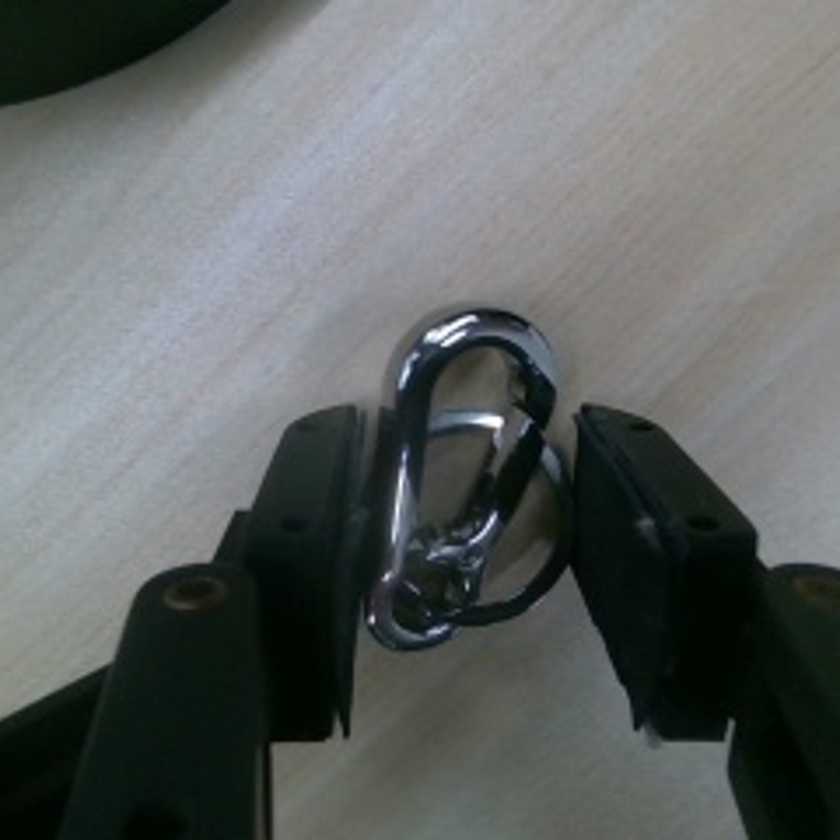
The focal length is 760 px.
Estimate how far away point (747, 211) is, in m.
0.109
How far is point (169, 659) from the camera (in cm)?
6.1
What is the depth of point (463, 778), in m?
0.115
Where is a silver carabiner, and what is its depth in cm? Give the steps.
Position in the image: (425, 603)
Edges: (463, 626), (486, 308)
Apparent span = √((486 − 463)² + (626 − 308)²) = 319 px
Real span ≈ 3.8 cm
Distance = focal length × real span / apparent span = 760 × 3.8 / 319 = 9.1 cm
